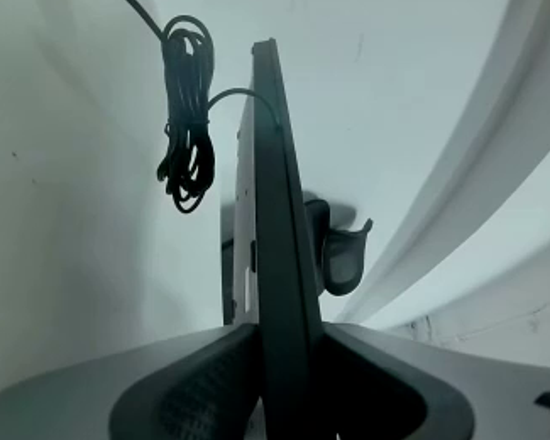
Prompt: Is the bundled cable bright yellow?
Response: No, the bundled cable is black.

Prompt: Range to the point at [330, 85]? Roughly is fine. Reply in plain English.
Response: Looking through the camera, the point at [330, 85] is about 42 centimeters away.

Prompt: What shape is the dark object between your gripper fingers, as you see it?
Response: It looks long, thin and straight, like a slab seen edge-on.

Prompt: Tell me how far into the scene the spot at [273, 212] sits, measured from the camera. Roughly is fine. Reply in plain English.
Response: Looking through the camera, the spot at [273, 212] is about 12 centimeters away.

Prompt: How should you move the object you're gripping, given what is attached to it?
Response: Move it slowly and leave some slack so that the attached cord isn't pulled or snagged.

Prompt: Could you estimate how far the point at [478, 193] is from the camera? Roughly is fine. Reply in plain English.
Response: By my estimate, the point at [478, 193] is 71 centimeters from the camera.

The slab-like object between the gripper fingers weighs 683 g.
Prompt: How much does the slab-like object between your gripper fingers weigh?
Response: 683 g

